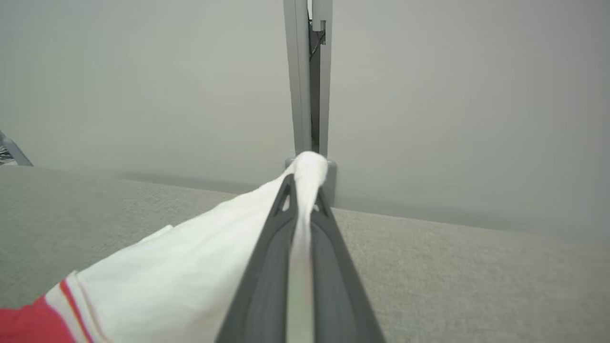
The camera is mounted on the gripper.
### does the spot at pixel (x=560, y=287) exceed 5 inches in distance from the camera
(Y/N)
Y.

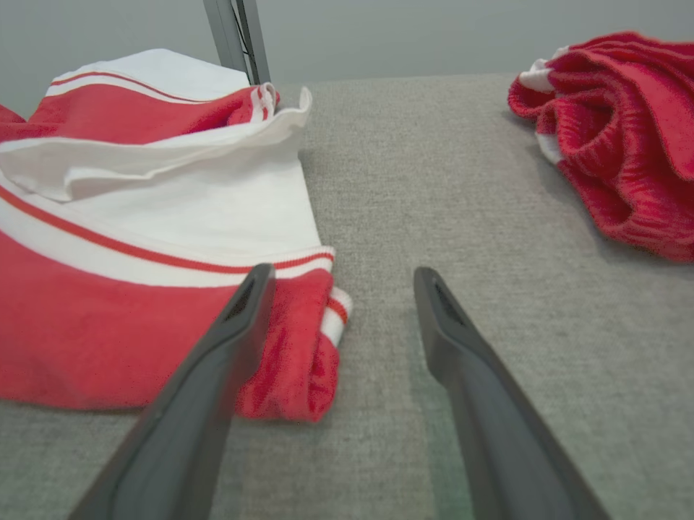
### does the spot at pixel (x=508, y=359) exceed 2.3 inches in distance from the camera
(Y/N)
Y.

